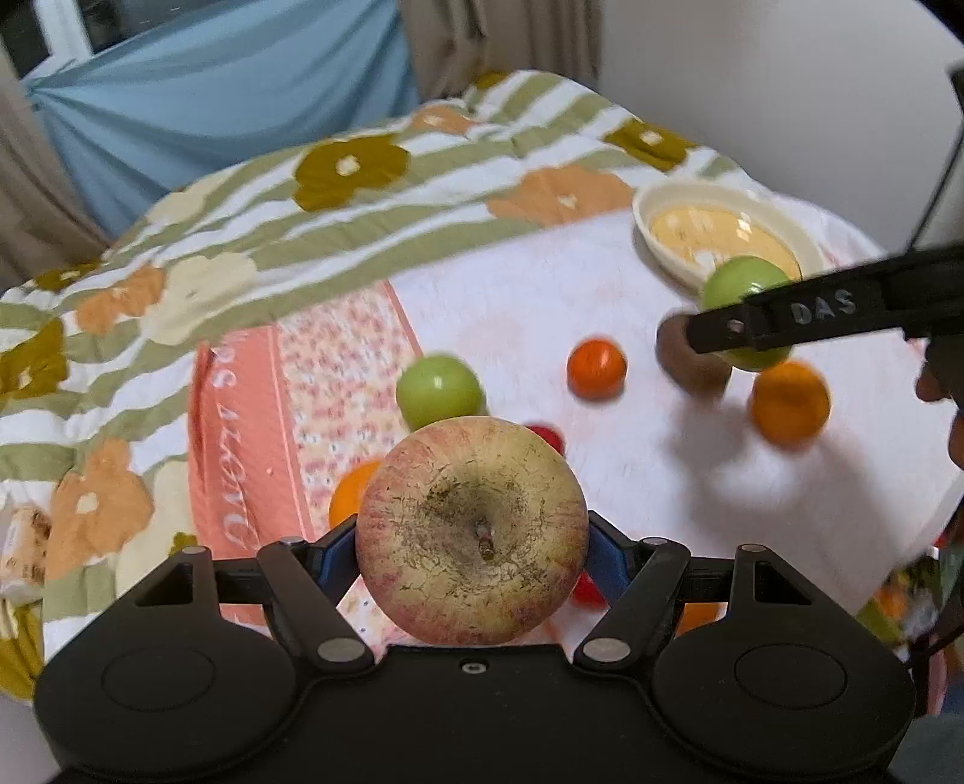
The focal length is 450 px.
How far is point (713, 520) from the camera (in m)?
0.237
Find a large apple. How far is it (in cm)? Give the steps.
Location: (473, 529)
Endpoints: (356, 530), (587, 530)
Span in pixels = 587 − 356 = 231 px
Actual span ≈ 6.3 cm
Depth = focal length × actual span / span in pixels = 450 × 6.3 / 231 = 12.3 cm
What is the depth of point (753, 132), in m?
0.819
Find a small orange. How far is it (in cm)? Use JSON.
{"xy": [791, 395], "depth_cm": 23.5}
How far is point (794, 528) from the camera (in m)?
0.224
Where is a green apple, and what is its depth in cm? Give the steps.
Location: (437, 388)
Endpoints: (396, 399), (476, 378)
Span in pixels = √((476 − 396)² + (399 − 378)²) = 83 px
Actual span ≈ 4.9 cm
Depth = focal length × actual span / span in pixels = 450 × 4.9 / 83 = 26.6 cm
